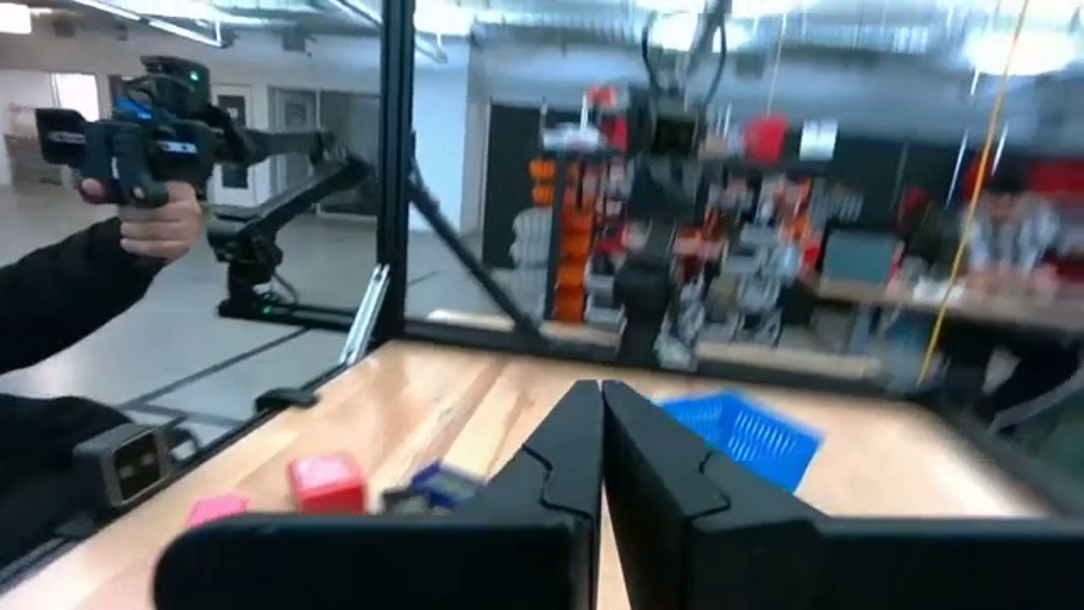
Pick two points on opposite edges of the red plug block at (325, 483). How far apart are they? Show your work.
Real size ≈ 5.1 cm
Edge pixels: (290, 483), (365, 483)
Apparent size = 365 − 290 = 75 px
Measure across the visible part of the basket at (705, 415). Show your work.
Real size ≈ 11.9 cm
Edge pixels: (684, 398), (808, 464)
Apparent size = √((808 − 684)² + (464 − 398)²) = 140 px
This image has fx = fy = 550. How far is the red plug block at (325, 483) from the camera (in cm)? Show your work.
Distance = focal length × real size ÷ apparent size = 550 × 5.1 ÷ 75 = 37.4 cm
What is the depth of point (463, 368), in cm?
70.7
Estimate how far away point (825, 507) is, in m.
0.464
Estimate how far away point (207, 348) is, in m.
2.780
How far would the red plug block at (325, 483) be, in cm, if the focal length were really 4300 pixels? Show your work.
Distance = focal length × real size ÷ apparent size = 4300 × 5.1 ÷ 75 = 292.4 cm
